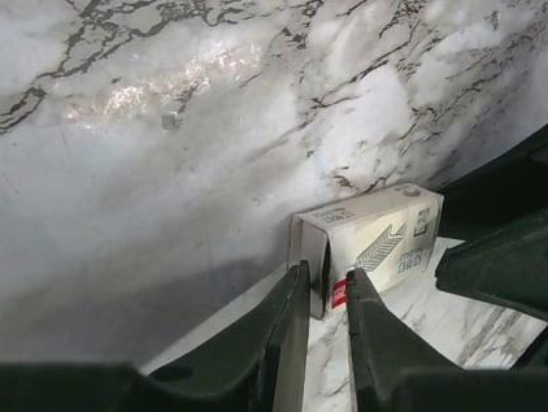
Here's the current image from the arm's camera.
Give the along-axis distance from the fingertip plane to the small printed cardboard box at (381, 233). Use mm.
19 mm

Do I correct left or right to get aligned with the small printed cardboard box?
right

